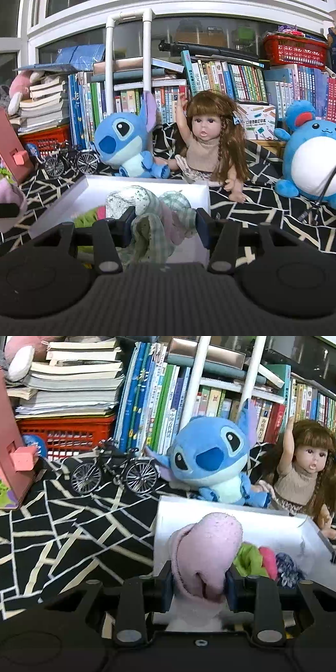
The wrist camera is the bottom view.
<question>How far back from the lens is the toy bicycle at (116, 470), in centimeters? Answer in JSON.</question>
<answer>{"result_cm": 46.0}</answer>
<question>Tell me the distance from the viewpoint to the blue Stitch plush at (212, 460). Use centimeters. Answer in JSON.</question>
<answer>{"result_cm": 38.4}</answer>
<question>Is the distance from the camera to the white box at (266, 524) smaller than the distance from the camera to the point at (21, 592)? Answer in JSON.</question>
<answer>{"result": false}</answer>
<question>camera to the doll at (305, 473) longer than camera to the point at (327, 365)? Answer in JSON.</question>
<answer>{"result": false}</answer>
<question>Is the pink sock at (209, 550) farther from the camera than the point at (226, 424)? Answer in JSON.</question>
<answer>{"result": false}</answer>
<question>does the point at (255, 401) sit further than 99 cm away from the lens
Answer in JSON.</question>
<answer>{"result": false}</answer>
